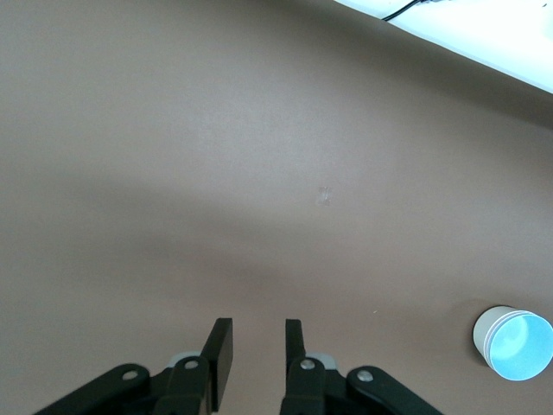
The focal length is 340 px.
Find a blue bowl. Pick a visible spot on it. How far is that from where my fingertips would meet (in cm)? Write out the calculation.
Where the fingertips would meet: at (258, 337), depth ~ 16.4 cm
Blue bowl: at (518, 346), depth ~ 56.4 cm
Forward = object depth - fingertip depth = 56.4 - 16.4 = 40.0 cm
Right of the fingertips ~ 41.8 cm
Down from the fingertips ~ 16.7 cm
Straight-line distance = sqrt(forward**2 + right**2 + down**2) = sqrt(40.0**2 + 41.8**2 + 16.7**2) = 60.2 cm
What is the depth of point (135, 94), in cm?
47.6
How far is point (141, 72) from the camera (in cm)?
47.2
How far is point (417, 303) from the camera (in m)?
0.578
